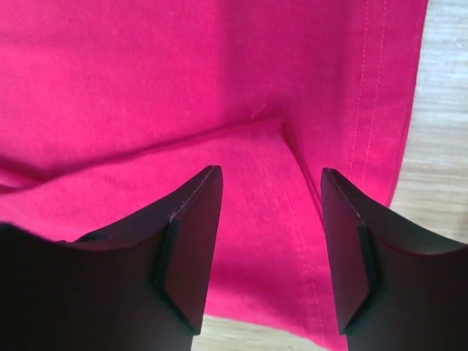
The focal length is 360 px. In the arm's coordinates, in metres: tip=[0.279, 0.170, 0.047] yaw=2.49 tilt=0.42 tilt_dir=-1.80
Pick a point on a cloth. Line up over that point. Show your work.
Cloth: at (160, 47)
Spot straight below the gripper: (281, 141)
Offset right in the picture: about -0.058 m
Offset up in the picture: about 0.044 m
Picture right, in the arm's axes = (cos(yaw), sin(yaw)) = (cos(2.49), sin(2.49)) = (-0.795, 0.606)
Picture up, in the arm's axes = (-sin(yaw), cos(yaw)) = (-0.606, -0.795)
Move = offset right * picture right + offset up * picture up = -0.058 * (-0.795, 0.606) + 0.044 * (-0.606, -0.795) = (0.019, -0.070) m
Goal = tip + move = (0.279, 0.170) + (0.019, -0.070) = (0.298, 0.100) m
Distance to move = sqrt(0.019^2 + (-0.070)^2) = 0.073 m
Already lined up (within 0.02 m)? 0.073 >= 0.02, so no
